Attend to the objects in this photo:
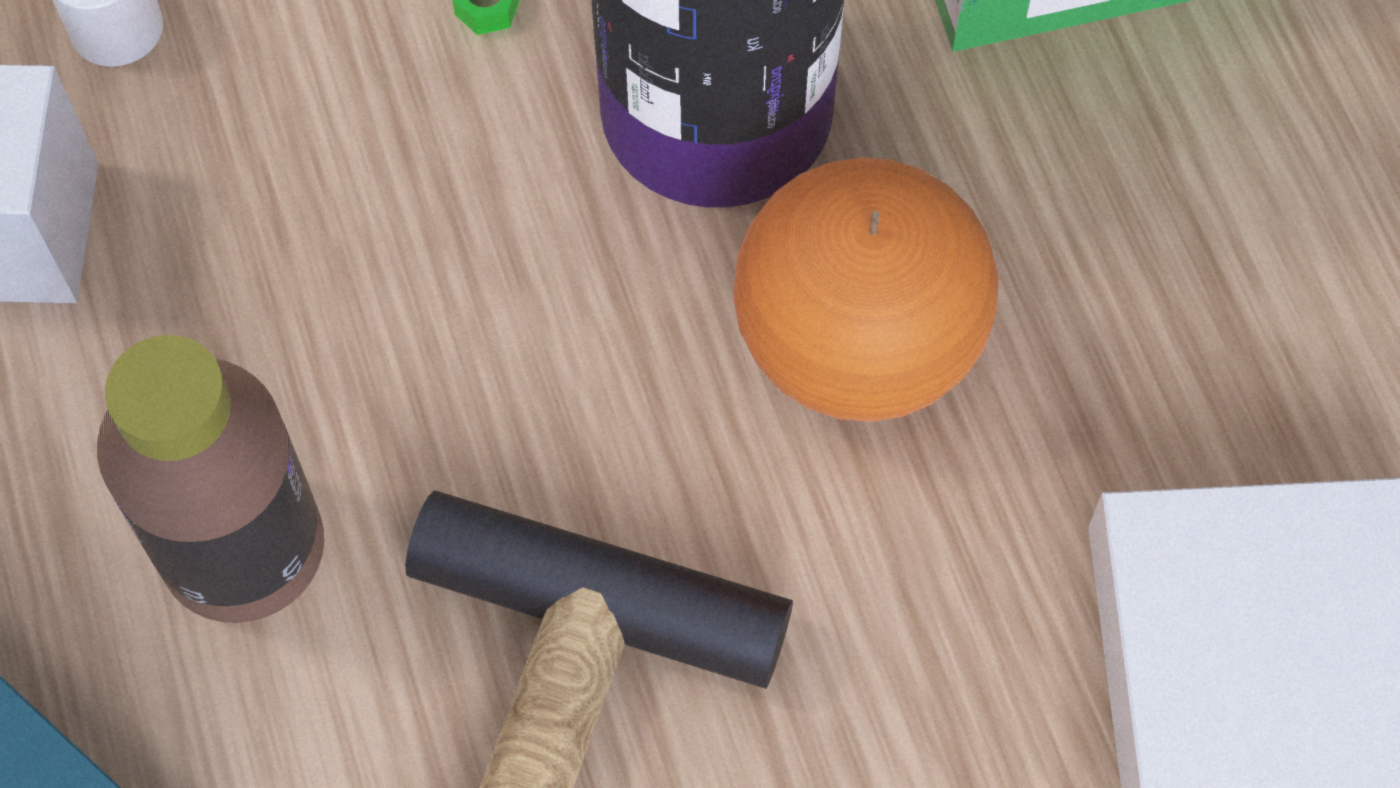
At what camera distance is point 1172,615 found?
2.228ft

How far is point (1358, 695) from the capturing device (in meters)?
0.67

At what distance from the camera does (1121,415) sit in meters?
0.74

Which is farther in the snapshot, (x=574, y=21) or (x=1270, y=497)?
(x=574, y=21)

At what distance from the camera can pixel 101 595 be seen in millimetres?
713

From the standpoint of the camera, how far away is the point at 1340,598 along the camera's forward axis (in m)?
0.68

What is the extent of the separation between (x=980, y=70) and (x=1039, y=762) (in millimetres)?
233

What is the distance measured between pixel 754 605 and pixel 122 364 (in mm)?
189

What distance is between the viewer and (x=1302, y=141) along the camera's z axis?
0.78m

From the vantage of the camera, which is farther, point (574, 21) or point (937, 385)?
point (574, 21)

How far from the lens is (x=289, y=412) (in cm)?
73.8

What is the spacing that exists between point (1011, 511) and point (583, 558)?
132 millimetres

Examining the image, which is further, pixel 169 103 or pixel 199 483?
pixel 169 103

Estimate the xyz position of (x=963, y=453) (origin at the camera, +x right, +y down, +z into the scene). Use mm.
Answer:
(80, 18, 732)

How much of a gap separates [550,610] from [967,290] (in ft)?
0.49

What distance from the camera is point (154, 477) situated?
0.63 metres

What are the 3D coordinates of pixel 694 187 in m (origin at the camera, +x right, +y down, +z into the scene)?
(-0.002, -0.065, 0.756)

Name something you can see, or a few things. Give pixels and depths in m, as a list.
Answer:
- hammer [585,623]: 0.683 m
